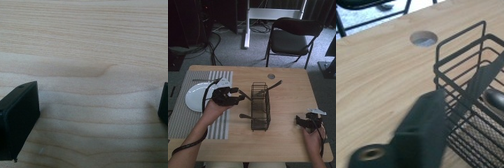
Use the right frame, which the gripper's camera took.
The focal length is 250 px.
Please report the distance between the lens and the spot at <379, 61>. 17.1 inches
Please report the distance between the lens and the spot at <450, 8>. 21.5 inches
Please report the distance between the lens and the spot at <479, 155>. 11.7 inches
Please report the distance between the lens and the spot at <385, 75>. 16.2 inches
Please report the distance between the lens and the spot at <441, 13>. 21.1 inches
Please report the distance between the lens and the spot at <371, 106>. 14.5 inches
